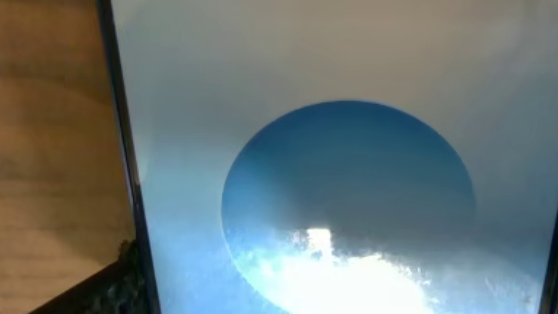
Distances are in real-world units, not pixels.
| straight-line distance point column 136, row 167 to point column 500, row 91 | 6 cm |
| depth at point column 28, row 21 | 8 cm |
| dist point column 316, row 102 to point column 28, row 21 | 5 cm |
